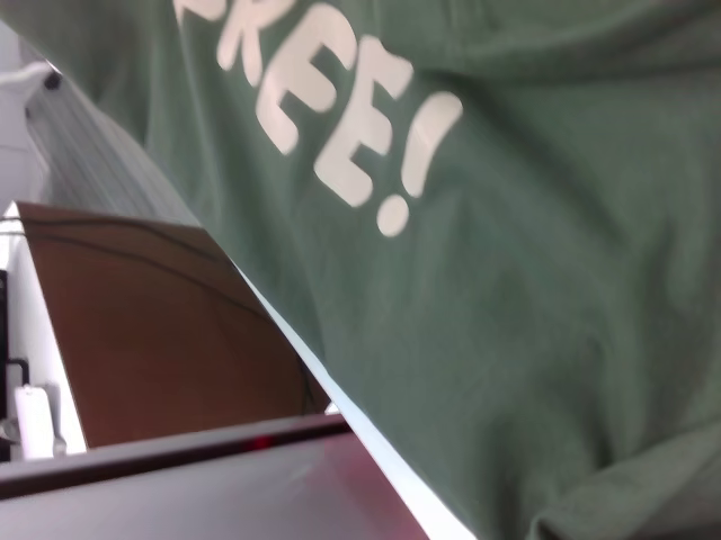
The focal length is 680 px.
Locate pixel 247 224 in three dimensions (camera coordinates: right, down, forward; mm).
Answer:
(-53, -21, 302)

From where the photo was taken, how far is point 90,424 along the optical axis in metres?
0.678

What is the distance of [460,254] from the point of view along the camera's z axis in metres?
0.229

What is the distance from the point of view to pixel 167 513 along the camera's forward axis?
368 millimetres

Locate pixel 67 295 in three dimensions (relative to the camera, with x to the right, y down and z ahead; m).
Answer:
(-0.333, 0.026, 0.764)

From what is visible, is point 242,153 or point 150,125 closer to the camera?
point 242,153

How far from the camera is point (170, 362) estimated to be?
2.569 feet

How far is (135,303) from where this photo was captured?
2.664ft

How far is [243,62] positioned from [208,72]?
2.4 centimetres

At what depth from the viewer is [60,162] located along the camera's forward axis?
6.101 feet

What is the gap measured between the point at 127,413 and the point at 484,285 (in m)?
0.581

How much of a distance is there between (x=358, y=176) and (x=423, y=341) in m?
0.070

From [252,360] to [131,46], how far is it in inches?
21.46

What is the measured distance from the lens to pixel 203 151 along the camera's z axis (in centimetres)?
32.4

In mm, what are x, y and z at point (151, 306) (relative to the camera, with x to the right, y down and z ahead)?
(-259, 42, 822)

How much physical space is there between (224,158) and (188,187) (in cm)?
3.5

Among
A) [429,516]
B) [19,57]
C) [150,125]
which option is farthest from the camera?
[19,57]

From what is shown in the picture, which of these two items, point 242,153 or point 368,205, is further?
point 242,153

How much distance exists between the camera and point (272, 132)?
0.291 m

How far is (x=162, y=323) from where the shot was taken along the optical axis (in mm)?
815

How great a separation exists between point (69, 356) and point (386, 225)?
56.8 centimetres

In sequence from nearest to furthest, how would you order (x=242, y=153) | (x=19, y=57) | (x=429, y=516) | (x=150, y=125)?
1. (x=429, y=516)
2. (x=242, y=153)
3. (x=150, y=125)
4. (x=19, y=57)
